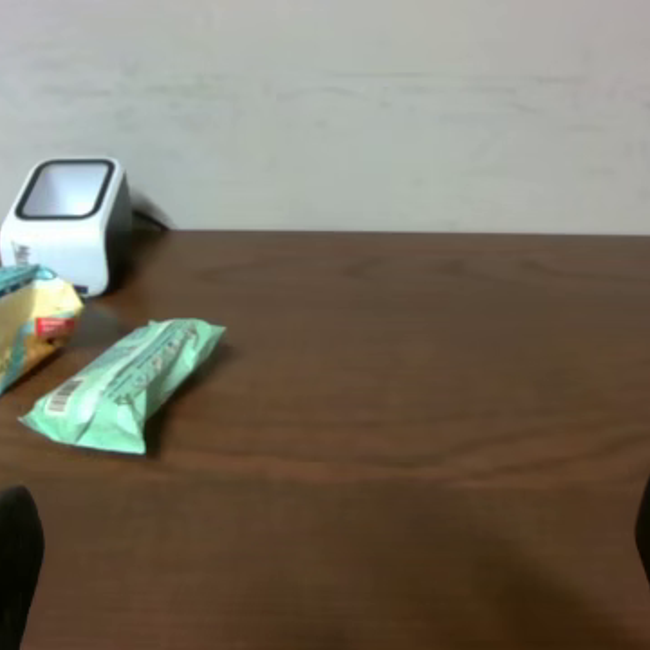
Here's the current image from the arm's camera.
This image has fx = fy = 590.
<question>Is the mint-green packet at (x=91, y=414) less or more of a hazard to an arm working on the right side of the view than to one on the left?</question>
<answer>less</answer>
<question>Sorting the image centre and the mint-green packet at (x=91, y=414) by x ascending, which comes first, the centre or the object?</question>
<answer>the object</answer>
